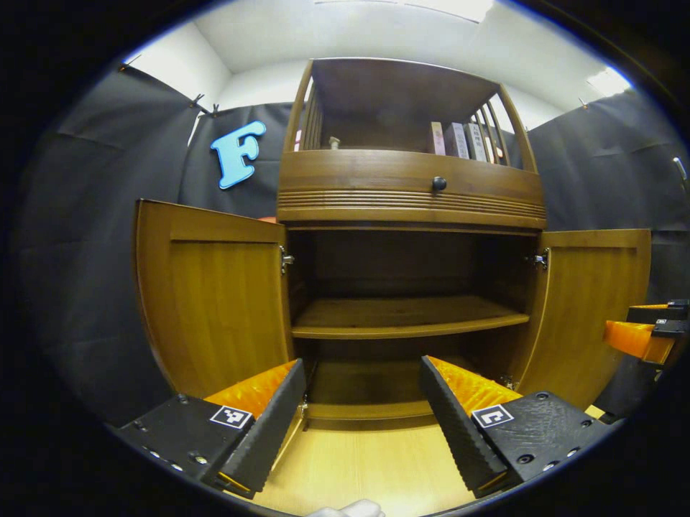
Range to pixel [348, 198]? Round it.
I'd say 36 cm.
I'm trying to figure out if the books at [458, 140] or the white square tag at [231, 416] is closer to the camera. Which?
The white square tag is in front.
what's the gap in depth from pixel [471, 395] to pixel [533, 178]
Round it.
About 25 cm further away.
Does pixel [401, 288] lie beyond 46 cm of the camera? Reply YES or NO.
YES
Does pixel [509, 350] or pixel [315, 117] sit farther from the camera?
Farther: pixel [315, 117]
